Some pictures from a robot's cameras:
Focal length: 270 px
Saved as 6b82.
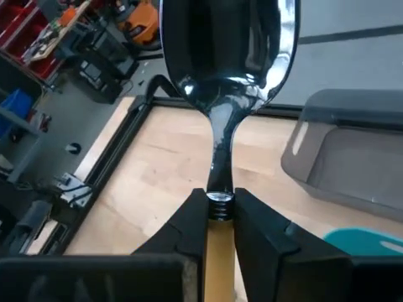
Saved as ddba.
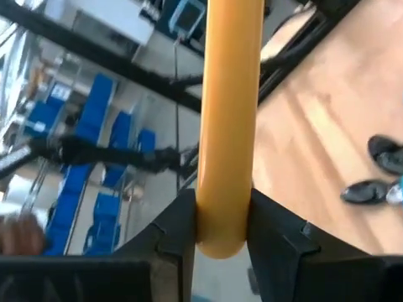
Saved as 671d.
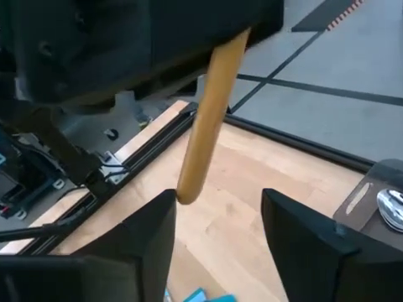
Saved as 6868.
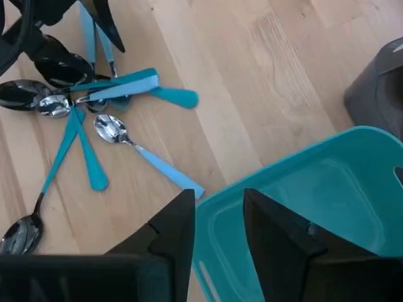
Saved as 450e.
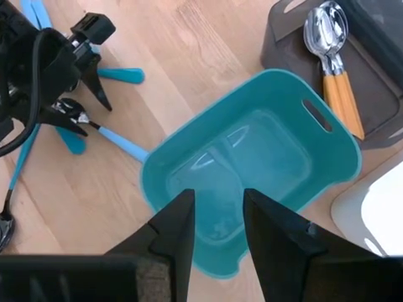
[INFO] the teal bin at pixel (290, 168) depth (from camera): 0.3 meters
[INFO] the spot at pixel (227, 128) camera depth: 0.4 meters
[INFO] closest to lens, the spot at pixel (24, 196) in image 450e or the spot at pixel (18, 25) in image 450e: the spot at pixel (18, 25) in image 450e
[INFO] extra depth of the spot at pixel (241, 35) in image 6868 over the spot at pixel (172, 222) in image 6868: 0.3 meters
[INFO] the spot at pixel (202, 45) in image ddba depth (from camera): 2.8 meters
